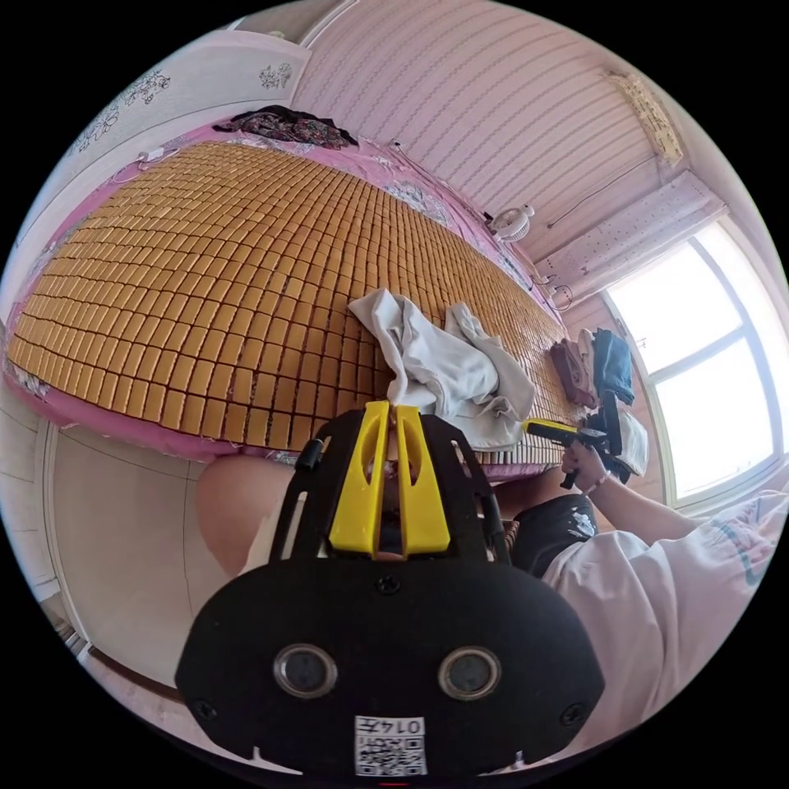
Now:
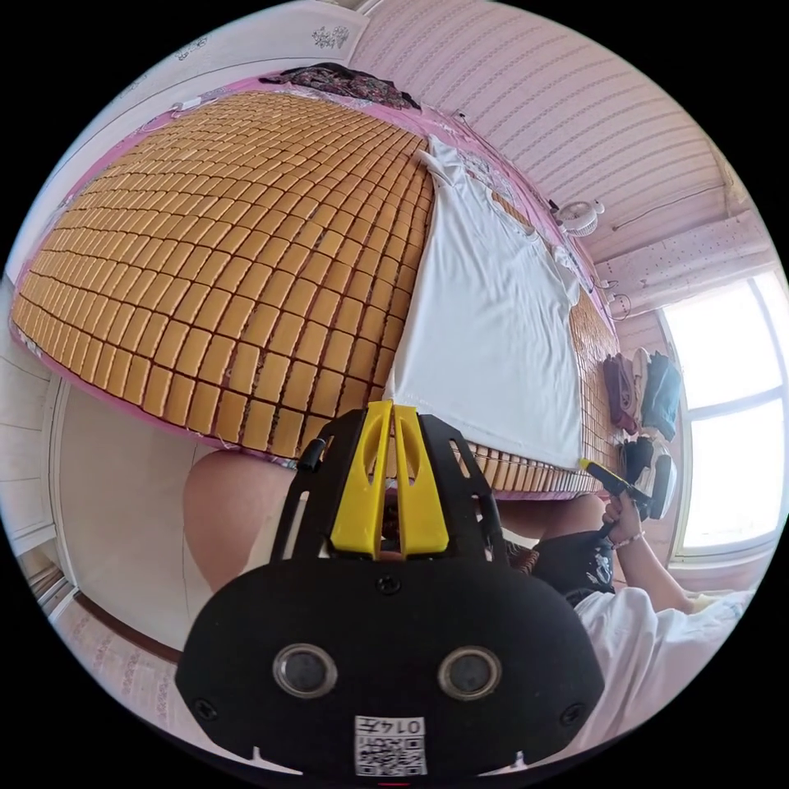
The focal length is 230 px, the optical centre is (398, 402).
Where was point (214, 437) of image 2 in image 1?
[223, 440]
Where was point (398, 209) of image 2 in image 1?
[343, 252]
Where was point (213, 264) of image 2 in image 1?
[206, 310]
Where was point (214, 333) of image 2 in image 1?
[216, 362]
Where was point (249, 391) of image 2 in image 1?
[248, 402]
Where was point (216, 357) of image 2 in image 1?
[220, 379]
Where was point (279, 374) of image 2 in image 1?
[269, 388]
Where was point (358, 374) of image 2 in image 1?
[327, 382]
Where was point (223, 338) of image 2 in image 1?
[223, 365]
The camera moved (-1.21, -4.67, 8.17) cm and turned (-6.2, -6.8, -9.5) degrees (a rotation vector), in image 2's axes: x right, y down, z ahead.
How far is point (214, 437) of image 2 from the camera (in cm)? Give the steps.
In image 1: (223, 440)
Lens distortion: too large to triangulate
Estimated depth ≈ 17.5 cm
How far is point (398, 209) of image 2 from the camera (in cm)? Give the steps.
In image 1: (343, 252)
Lens distortion: too large to triangulate
Estimated depth ≈ 32.2 cm
